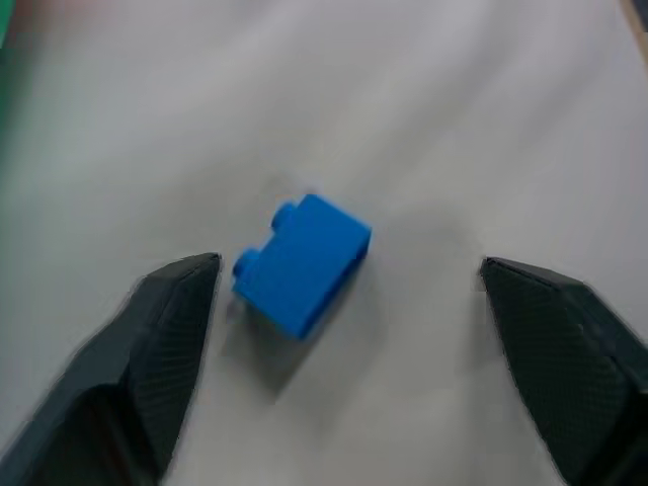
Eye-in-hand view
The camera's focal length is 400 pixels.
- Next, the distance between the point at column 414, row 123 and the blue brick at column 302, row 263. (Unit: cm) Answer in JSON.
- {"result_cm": 6.2}
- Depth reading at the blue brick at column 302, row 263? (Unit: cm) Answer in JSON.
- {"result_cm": 9.4}
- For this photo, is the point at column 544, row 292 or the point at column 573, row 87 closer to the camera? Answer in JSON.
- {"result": "point at column 544, row 292"}
